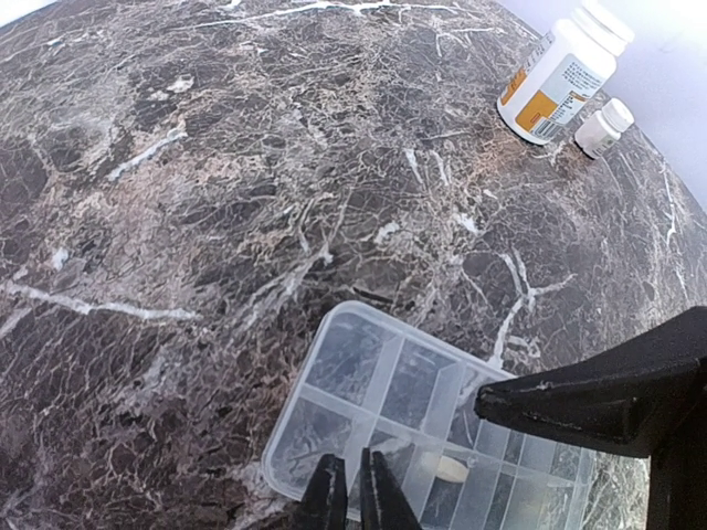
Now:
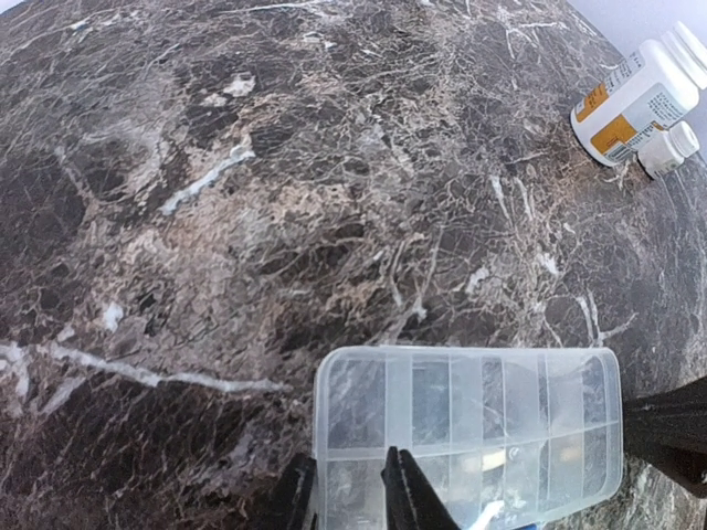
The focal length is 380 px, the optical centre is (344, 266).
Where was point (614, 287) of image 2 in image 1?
[545, 248]
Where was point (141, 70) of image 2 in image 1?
[102, 75]
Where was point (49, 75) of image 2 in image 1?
[27, 81]
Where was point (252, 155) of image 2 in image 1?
[185, 135]
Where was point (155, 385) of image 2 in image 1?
[86, 313]
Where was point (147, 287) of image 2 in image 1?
[89, 235]
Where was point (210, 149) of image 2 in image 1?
[151, 132]
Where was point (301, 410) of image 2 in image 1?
[209, 337]
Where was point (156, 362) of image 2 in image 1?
[89, 294]
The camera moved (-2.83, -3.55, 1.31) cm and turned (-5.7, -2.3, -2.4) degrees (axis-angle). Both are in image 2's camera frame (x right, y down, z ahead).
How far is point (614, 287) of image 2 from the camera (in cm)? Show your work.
Match in image 1: (545, 248)
Lens distortion: too large to triangulate
Depth ≈ 17.4 cm
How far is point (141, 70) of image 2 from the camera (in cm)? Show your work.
Match in image 1: (102, 75)
Lens distortion: too large to triangulate
Depth ≈ 14.1 cm
